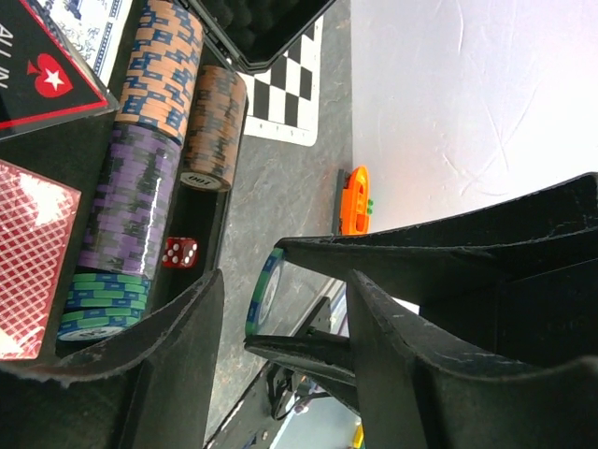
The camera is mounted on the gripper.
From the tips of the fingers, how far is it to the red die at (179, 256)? approx 0.116 meters
